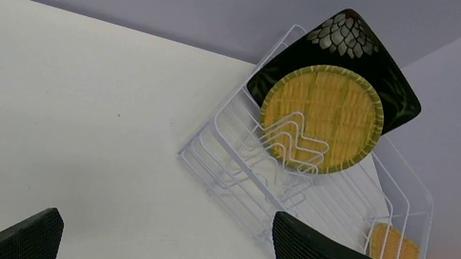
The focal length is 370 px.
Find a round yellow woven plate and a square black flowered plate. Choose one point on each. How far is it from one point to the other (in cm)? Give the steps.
Round yellow woven plate: pixel (338, 103), depth: about 54.7 cm
Square black flowered plate: pixel (345, 43), depth: about 51.5 cm
Offset in the image plane: about 7.8 cm
Depth offset = 54.7 - 51.5 = 3.2 cm
Distance = sqrt(offset in the image plane^2 + depth offset^2) = sqrt(7.8^2 + 3.2^2) = 8.4 cm
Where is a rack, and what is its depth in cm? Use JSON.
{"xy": [343, 205], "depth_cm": 69.4}
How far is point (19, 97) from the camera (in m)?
0.42
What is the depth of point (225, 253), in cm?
50.8
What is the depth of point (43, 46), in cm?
45.5
